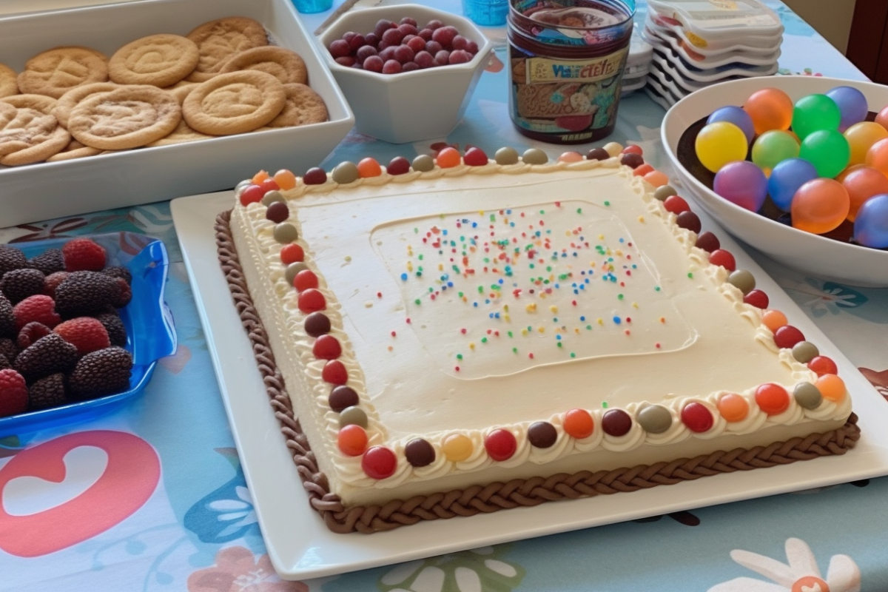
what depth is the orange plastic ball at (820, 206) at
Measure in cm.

55.3

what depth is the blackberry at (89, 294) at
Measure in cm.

52.9

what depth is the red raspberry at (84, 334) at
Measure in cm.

51.2

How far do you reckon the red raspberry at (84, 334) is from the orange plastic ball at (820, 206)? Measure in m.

0.299

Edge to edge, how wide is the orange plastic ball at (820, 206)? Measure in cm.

2.6

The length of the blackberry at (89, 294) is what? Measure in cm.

2.9

